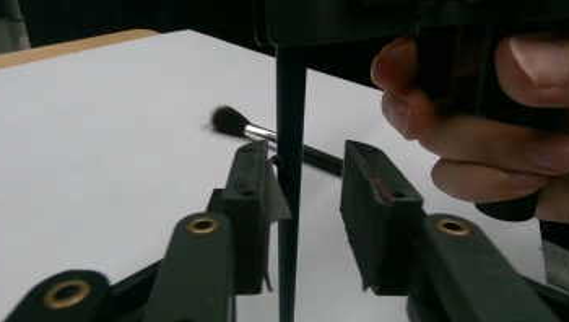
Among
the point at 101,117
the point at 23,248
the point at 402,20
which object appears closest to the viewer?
the point at 402,20

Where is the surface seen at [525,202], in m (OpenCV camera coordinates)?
(0.104, 0.018, 0.155)

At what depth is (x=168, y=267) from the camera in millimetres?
55

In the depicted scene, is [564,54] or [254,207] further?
[564,54]

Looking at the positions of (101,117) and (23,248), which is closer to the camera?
(23,248)

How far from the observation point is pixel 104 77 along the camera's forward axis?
0.368 m

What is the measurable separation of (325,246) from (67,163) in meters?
0.188

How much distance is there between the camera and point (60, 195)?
216 millimetres

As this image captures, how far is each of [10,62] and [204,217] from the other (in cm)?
48.3

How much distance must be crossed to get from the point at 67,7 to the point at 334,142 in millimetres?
2114

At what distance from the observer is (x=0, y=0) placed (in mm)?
1347

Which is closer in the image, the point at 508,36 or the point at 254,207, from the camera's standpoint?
the point at 254,207

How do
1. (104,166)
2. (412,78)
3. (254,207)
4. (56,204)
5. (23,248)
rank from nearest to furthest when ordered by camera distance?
(254,207) < (412,78) < (23,248) < (56,204) < (104,166)

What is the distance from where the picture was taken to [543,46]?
3.82 inches

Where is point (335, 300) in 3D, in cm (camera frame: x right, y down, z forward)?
(2.7, 7.3, 18.8)

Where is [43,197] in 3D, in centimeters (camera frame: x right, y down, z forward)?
(-15.0, 2.3, 21.3)

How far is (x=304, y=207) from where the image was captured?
0.244 meters

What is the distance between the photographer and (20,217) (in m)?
0.198

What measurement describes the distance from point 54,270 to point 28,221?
4.3 cm

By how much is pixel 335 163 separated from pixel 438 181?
0.116m

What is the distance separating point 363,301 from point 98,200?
169 mm

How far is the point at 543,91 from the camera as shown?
0.097m

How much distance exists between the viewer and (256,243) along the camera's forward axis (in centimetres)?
6.9
